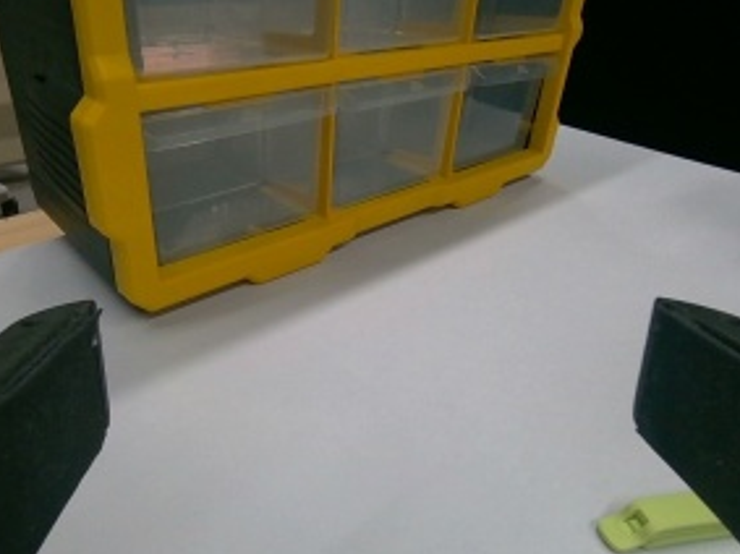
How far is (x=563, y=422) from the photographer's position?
0.261 meters

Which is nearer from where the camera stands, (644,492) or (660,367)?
(660,367)

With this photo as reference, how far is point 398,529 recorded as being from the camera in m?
0.203

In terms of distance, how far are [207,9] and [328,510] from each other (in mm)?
219

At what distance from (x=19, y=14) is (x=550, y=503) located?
1.081 feet

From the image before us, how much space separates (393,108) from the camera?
1.232ft

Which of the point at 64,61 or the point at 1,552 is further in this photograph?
the point at 64,61

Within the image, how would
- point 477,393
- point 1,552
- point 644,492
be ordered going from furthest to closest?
point 477,393 → point 644,492 → point 1,552

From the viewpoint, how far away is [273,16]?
27.7 cm

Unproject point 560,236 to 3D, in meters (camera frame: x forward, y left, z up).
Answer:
(0.426, -0.136, 0.029)

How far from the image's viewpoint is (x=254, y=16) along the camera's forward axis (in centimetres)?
26.9

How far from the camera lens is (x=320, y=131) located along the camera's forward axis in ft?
1.093

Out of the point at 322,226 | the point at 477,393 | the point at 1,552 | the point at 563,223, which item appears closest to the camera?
the point at 1,552

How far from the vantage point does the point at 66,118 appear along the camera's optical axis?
0.262 metres

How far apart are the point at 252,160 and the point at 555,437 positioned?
20.4cm

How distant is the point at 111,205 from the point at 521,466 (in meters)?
0.207

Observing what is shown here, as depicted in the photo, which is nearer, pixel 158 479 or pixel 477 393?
pixel 158 479

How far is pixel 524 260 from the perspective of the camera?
39.2 cm

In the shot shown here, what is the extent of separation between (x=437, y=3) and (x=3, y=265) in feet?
1.030

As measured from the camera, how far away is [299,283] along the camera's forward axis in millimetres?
339

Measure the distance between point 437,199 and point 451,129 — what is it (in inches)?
2.02

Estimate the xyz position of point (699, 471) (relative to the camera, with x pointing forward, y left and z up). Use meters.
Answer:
(0.085, -0.047, -0.028)

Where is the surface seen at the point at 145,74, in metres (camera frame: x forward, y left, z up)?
(0.238, 0.097, 0.088)
